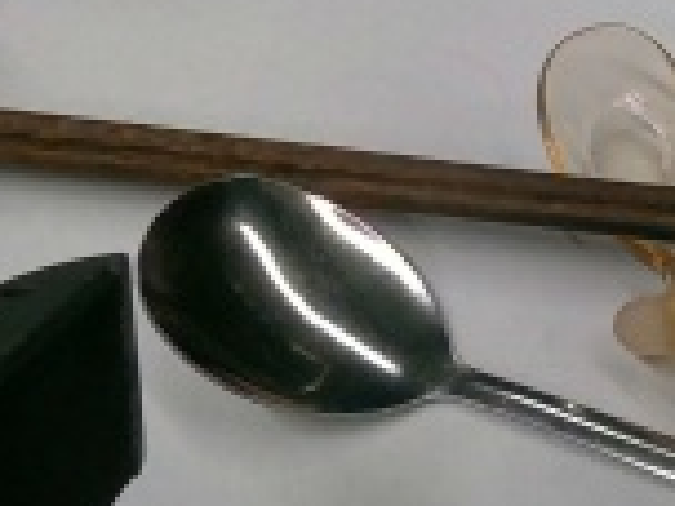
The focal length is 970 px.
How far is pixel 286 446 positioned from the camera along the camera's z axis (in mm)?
150

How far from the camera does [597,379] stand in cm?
14.2

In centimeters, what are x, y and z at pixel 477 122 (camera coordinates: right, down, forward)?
(2.7, -2.5, 18.0)

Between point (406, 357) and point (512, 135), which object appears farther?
point (512, 135)

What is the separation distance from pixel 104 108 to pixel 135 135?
30 mm

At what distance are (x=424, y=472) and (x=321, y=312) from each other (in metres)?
0.028

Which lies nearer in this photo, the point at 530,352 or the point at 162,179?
the point at 530,352

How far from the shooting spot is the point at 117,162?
0.184 meters

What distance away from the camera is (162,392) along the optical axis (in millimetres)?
162

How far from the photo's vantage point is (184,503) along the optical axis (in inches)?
5.87

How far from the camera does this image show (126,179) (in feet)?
0.608

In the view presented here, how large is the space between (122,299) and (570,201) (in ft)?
0.282

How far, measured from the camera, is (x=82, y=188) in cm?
19.7

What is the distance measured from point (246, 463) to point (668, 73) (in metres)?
0.103

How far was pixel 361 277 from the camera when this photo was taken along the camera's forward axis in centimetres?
15.2

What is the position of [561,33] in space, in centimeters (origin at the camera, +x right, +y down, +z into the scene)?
(4.5, -4.4, 18.9)

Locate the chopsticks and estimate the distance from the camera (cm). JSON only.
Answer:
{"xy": [277, 157], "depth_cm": 17.1}

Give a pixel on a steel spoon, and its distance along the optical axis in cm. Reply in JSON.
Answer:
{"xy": [290, 299], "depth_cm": 15.0}
